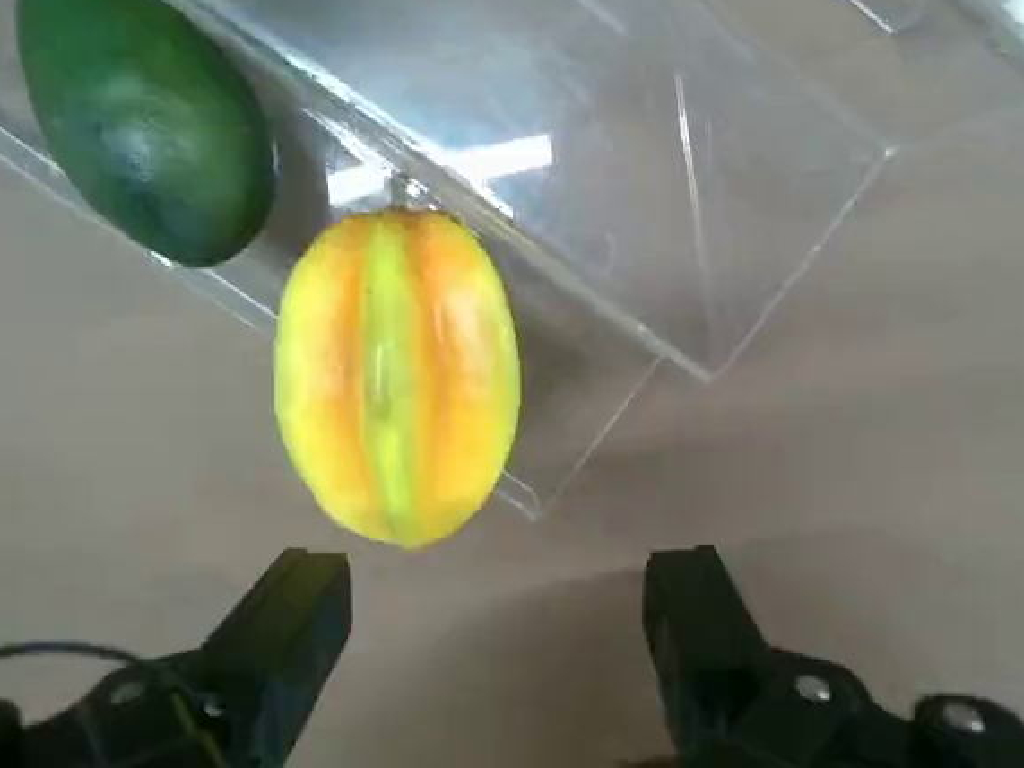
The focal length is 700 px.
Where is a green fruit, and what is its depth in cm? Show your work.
Position in the image: (153, 122)
Edge pixels: (68, 178), (209, 37)
Apparent size = √((209 − 68)² + (178 − 37)²) = 199 px
Actual size ≈ 5.6 cm
Depth = focal length × actual size ÷ apparent size = 700 × 5.6 ÷ 199 = 19.7 cm
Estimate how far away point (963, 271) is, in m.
0.278
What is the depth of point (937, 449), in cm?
29.0
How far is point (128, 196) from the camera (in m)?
0.188
